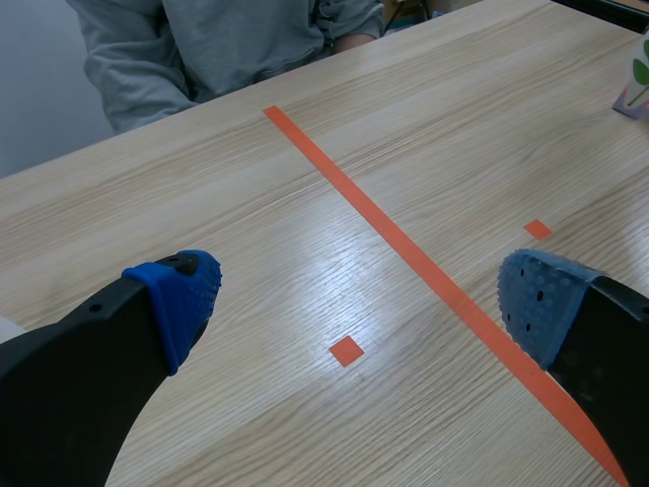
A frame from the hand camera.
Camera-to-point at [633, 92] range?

44 centimeters, roughly.

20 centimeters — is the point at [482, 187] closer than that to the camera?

No.

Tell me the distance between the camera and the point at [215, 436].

The depth is 28 centimeters.

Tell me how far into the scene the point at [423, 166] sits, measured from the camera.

About 43 centimeters from the camera.

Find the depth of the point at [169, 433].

Its depth is about 29 centimeters.

